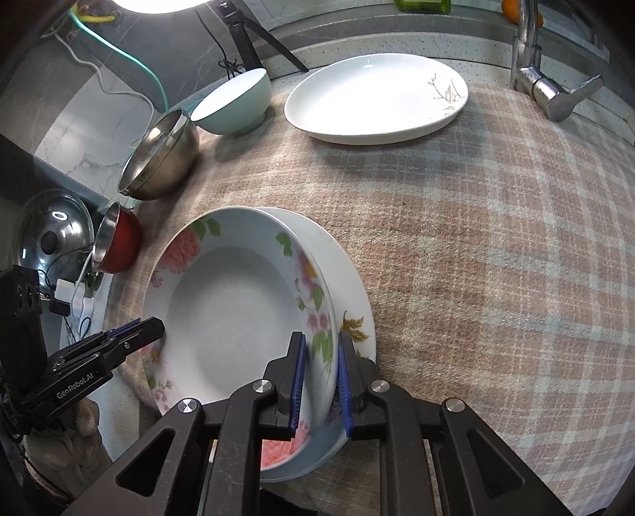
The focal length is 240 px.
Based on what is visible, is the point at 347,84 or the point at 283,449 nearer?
the point at 283,449

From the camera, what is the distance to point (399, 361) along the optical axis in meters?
0.14

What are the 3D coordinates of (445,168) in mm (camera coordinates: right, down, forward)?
(97, -83, 156)

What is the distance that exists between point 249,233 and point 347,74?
9.12 inches

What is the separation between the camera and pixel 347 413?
70 millimetres

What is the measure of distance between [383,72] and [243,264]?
264 millimetres

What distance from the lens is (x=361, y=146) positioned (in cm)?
18.8

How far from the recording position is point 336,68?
213mm

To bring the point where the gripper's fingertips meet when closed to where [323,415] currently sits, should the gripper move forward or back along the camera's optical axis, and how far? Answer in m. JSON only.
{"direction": "back", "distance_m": 0.026}

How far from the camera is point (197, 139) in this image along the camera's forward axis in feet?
0.86

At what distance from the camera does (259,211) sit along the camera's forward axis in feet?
0.48

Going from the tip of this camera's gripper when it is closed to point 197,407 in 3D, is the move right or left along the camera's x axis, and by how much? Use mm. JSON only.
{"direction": "left", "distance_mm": 42}

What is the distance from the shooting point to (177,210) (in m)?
0.27

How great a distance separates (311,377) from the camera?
11.8 centimetres

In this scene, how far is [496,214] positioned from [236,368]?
0.21m

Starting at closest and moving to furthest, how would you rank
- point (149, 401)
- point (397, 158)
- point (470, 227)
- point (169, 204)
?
point (470, 227) < point (397, 158) < point (149, 401) < point (169, 204)

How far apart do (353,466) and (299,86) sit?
35.3 centimetres

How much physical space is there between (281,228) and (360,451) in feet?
0.49

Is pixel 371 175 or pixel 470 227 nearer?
pixel 470 227

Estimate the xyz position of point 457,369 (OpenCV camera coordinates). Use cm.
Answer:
(8.3, 5.6, 12.2)

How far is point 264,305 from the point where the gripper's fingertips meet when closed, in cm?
5.2

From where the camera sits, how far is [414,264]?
14.9 cm

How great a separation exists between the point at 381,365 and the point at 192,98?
66.2 cm

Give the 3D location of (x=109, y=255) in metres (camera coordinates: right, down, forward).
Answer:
(-0.282, -0.029, 0.240)

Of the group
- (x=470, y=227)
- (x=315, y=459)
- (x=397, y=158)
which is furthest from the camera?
(x=397, y=158)

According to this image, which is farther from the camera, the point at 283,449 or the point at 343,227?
the point at 343,227

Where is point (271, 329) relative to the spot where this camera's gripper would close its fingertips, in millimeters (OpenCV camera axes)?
(-32, -2, 27)
